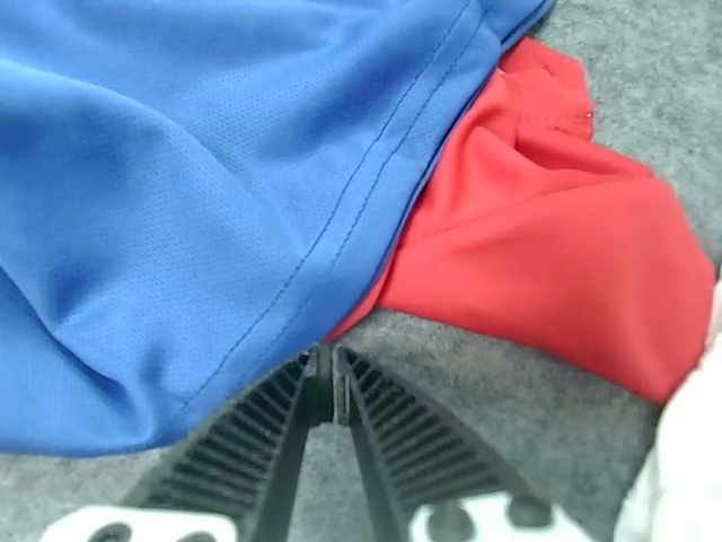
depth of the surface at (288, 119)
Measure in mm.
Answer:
149 millimetres.
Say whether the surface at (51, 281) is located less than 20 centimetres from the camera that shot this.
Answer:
Yes.
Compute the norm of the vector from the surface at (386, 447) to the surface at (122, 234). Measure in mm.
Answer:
90 millimetres.
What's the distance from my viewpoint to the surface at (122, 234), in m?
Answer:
0.134 metres.
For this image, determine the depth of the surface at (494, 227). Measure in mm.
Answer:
138 millimetres.
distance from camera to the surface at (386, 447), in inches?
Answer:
3.6 inches.
